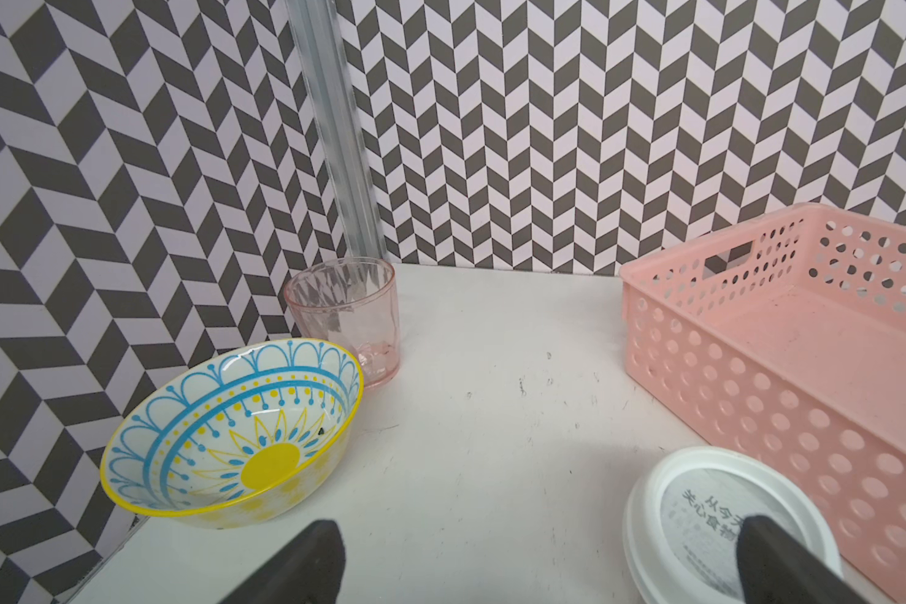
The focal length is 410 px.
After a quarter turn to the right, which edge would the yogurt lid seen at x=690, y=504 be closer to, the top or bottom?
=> bottom
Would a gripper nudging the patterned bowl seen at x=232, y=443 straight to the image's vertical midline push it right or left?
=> right
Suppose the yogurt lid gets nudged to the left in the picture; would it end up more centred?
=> yes
